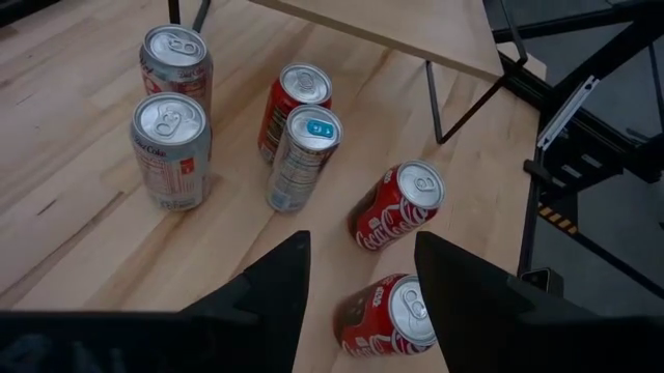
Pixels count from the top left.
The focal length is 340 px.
Input: What's the left-right separation from the fingertips to the red Coca-Cola can at pixel (384, 326)?
a. left: 29 mm b. right: 29 mm
Output: b.
Input: Vertically, in the gripper's view, how far is the red Coca-Cola can at pixel (384, 326) from the jaws' center line?
a. up: 136 mm b. down: 136 mm
Output: b.
Input: Along the line the hand is pointing, how far ahead of the fingertips does the red Coca-Cola can at pixel (384, 326) lie?
a. 114 mm b. 69 mm
Output: a.
